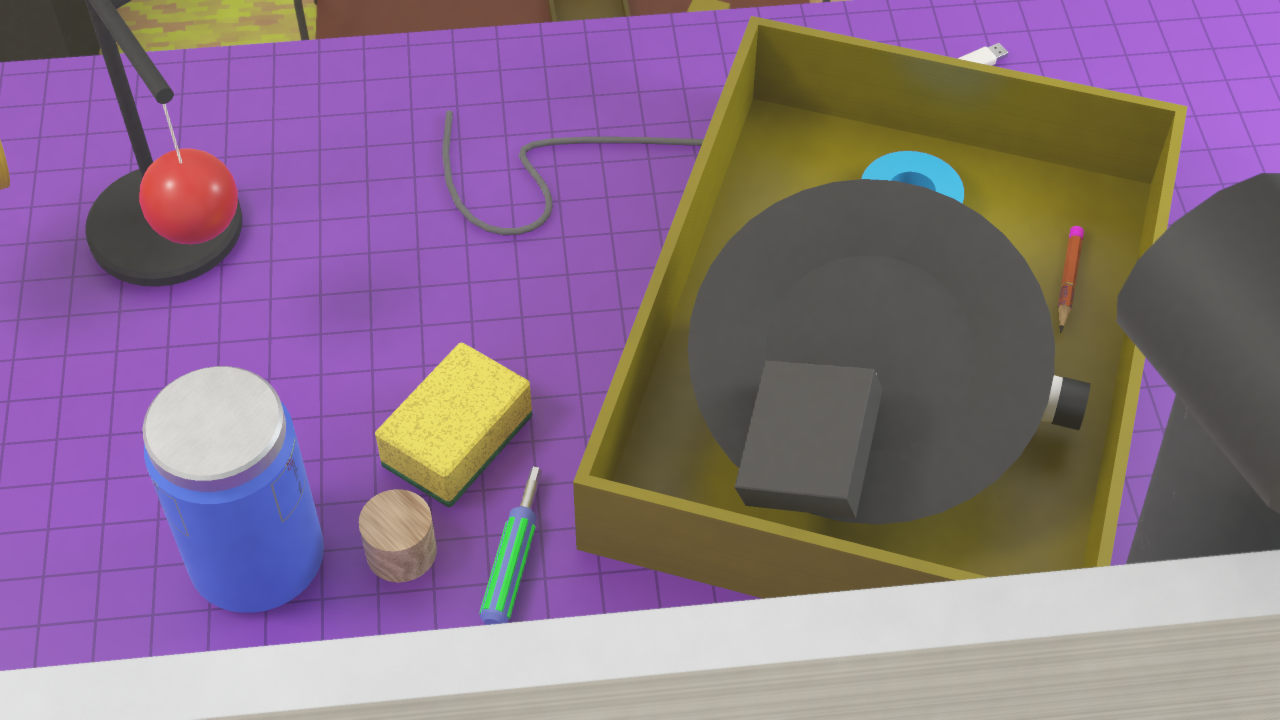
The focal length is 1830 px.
What's the range from the camera to the cylinder @ [398, 535]? Reply in plain English.
The distance between the lens and the cylinder @ [398, 535] is 42 inches.
Camera distance of the ball @ [188, 196]? Reply in plain English.
The scene depth at the ball @ [188, 196] is 42 inches.
whether the surface at [855, 168] is farther from the viewer than the plate @ [888, 315]
Yes
For this image, is the camera closer to the surface at [1200, 93] or not, when compared with the sponge @ [454, 424]?
No
Need to know how much deeper the surface at [696, 466] is than the surface at [198, 439]. Reply in plain English.
Seen from the camera, the surface at [696, 466] lies further off than the surface at [198, 439] by about 6 inches.
Calculate the distance from the surface at [459, 65] to the ball @ [188, 196]. Reply in plain English.
Going straight from the surface at [459, 65] to the ball @ [188, 196] covers 13 inches.
Camera distance of the surface at [895, 145]? Reply in plain English.
The scene depth at the surface at [895, 145] is 51 inches.
